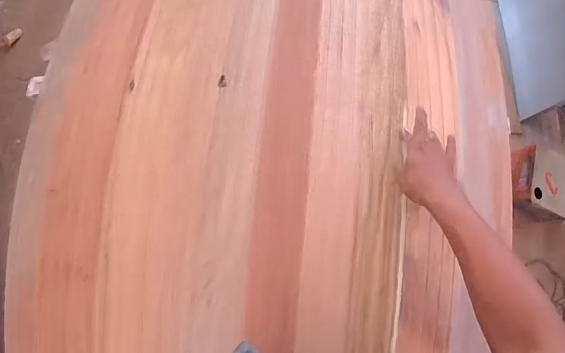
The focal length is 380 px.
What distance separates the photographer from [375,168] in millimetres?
570

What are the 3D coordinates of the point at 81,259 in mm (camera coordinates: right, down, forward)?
(-306, 117, 503)

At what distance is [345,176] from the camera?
56.3 centimetres

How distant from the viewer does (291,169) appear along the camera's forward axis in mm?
559

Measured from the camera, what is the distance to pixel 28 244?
49.8 cm

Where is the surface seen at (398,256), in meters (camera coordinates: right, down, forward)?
(0.175, 0.119, 0.542)

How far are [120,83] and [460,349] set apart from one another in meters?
0.701

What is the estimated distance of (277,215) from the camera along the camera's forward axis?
0.543 m

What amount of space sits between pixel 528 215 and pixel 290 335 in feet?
3.640

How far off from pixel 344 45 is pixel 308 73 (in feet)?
0.282

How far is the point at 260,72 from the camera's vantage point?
592mm

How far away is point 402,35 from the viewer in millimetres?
631

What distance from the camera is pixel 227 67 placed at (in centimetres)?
58.8

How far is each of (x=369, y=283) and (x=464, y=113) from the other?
0.337 metres

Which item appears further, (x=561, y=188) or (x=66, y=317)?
(x=561, y=188)

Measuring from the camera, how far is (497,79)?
61.8cm

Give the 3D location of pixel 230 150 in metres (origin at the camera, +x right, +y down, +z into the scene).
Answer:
(-0.077, -0.039, 0.557)

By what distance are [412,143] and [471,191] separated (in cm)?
16.7

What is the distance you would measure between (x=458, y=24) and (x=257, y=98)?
0.429 meters
